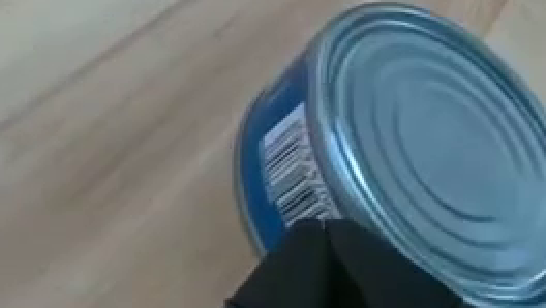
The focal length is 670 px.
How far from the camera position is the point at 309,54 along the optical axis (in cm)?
15.0

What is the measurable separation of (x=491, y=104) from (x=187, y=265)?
0.276 feet

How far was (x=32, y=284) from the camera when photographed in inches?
4.85

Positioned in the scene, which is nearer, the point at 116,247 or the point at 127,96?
the point at 116,247

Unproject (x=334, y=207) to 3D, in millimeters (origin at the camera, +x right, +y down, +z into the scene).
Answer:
(12, 11, 136)

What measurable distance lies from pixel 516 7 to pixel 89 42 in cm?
20.0

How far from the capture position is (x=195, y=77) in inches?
6.69

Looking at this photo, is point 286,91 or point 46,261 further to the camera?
point 286,91

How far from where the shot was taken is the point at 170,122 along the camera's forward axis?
6.25 inches

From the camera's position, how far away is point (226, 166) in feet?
0.528

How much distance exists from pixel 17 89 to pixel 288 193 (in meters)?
0.062

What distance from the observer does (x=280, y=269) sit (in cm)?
8.5

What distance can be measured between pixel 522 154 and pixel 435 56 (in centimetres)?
3.2

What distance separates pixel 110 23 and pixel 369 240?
9.7cm

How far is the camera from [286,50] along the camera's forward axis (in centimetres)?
19.4

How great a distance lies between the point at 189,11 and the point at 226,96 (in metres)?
0.027

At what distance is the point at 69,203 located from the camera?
135 millimetres

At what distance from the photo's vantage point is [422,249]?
133 millimetres

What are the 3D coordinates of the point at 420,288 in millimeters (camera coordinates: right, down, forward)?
(17, 16, 79)

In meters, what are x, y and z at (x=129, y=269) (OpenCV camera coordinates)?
(-0.029, 0.023, 0.135)

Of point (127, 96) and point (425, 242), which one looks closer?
point (425, 242)
